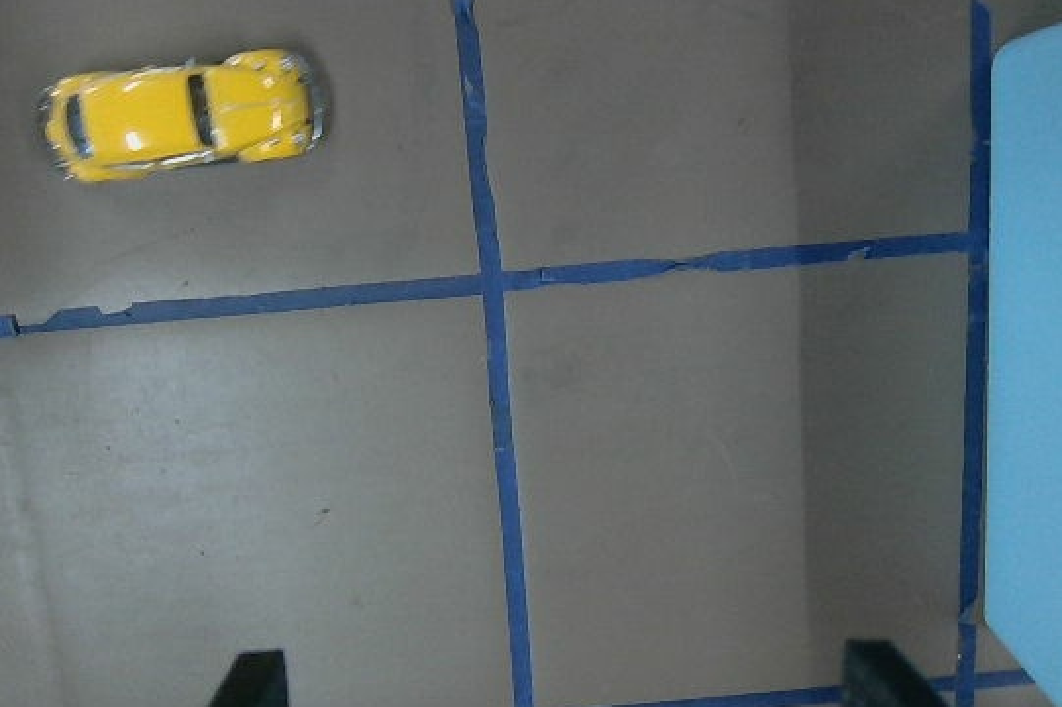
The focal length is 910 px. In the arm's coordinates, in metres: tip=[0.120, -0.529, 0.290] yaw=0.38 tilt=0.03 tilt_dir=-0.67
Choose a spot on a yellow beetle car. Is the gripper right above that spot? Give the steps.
Yellow beetle car: at (114, 126)
Going straight down, the gripper lands at: (506, 372)
Gap right in the image ≈ -0.172 m
Gap up in the image ≈ 0.119 m
Image right, in the arm's axes = (cos(yaw), sin(yaw)) = (cos(0.38), sin(0.38)) = (0.929, 0.371)
Image up, in the arm's axes = (-sin(yaw), cos(yaw)) = (-0.371, 0.929)
Move = gap right × image right + gap up × image up = -0.172 × (0.929, 0.371) + 0.119 × (-0.371, 0.929) = (-0.204, 0.047) m
Goal = tip + move = (0.120, -0.529) + (-0.204, 0.047) = (-0.084, -0.482) m
Length of the move = √((-0.204)² + 0.047²) = 0.209 m
Lined up (within 0.02 m)? 0.209 ≥ 0.02, so no
